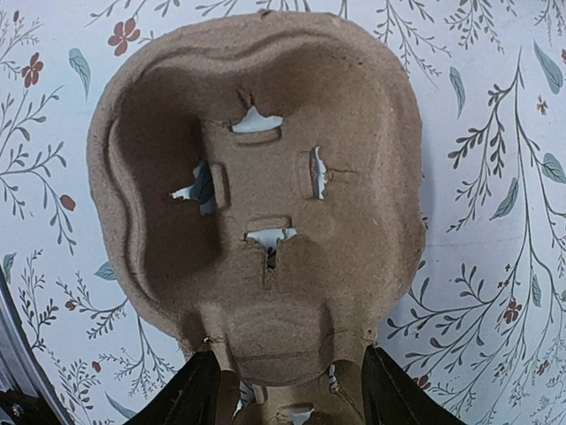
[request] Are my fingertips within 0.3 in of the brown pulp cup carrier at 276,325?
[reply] no
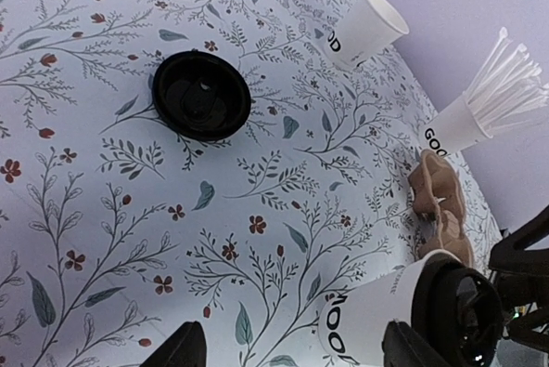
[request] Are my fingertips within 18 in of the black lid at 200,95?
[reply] yes
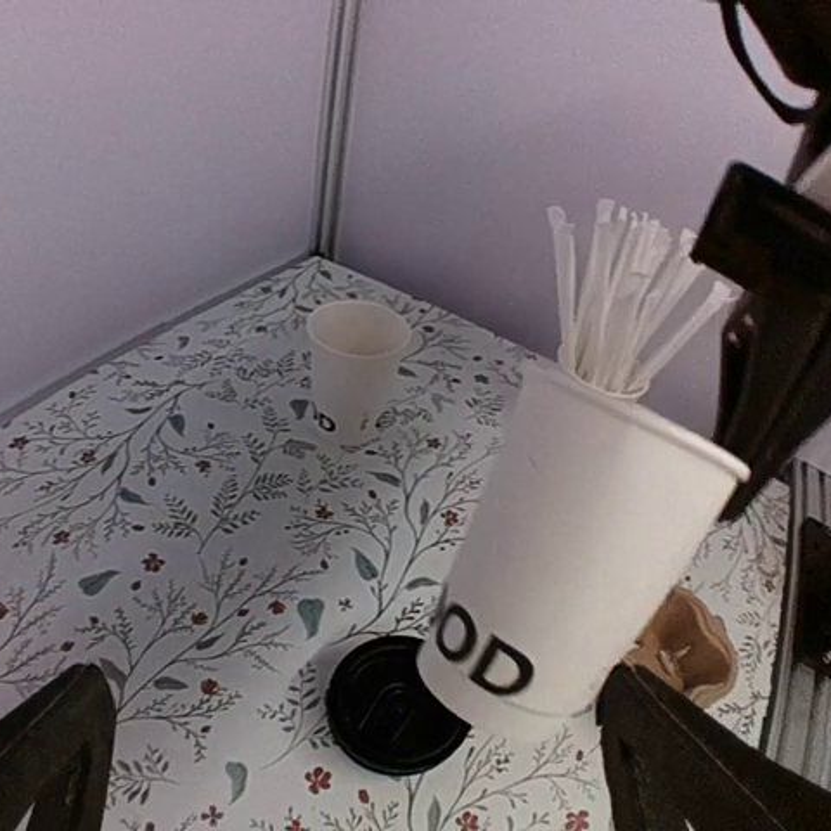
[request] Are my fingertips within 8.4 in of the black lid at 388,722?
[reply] no
